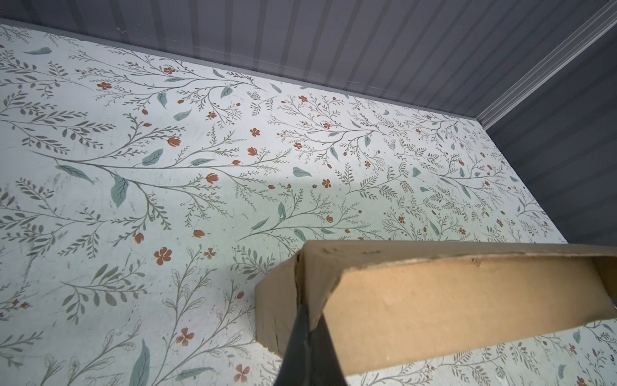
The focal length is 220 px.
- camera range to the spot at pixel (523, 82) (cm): 64
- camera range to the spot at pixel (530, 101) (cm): 64
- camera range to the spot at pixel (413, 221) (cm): 38
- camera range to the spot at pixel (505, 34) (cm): 51
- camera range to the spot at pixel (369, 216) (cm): 35
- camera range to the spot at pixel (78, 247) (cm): 21
